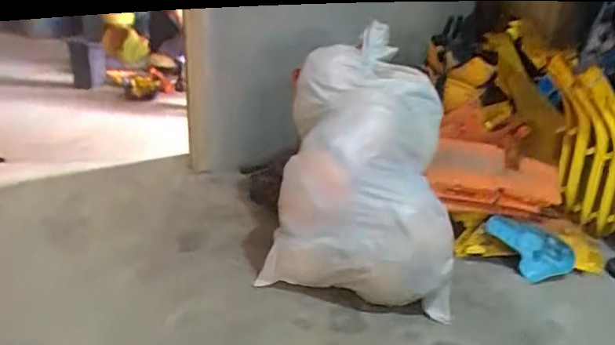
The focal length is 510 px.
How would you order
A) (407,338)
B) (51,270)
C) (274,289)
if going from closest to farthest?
(407,338) < (274,289) < (51,270)

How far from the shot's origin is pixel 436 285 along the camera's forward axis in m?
1.359

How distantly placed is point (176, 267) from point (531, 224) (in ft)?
3.671

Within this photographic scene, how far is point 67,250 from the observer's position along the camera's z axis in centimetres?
177.4

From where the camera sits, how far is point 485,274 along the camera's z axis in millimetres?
1613

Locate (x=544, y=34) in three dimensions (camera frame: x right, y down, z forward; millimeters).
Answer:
(747, -435, 1617)

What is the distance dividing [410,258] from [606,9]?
0.862m

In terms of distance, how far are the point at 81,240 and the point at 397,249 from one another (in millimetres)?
1117

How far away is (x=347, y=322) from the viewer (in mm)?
1334

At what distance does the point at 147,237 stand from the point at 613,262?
1.481 meters

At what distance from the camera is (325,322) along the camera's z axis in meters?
1.339

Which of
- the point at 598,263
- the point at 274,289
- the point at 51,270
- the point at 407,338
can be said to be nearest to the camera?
the point at 407,338

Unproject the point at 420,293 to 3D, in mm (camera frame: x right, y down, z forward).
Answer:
(301, 324, 1370)

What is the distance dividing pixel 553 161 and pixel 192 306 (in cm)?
125.0

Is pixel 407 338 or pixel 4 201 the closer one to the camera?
pixel 407 338

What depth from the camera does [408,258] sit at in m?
1.317

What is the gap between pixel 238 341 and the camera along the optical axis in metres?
1.335

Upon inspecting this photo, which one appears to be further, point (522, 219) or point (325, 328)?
point (522, 219)

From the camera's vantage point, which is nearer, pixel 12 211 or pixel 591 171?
pixel 591 171

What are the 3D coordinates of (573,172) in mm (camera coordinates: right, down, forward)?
(872, 1, 1682)

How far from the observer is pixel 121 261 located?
167.0 cm

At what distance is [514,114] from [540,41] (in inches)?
13.13

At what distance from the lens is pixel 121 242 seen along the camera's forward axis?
1.724 metres
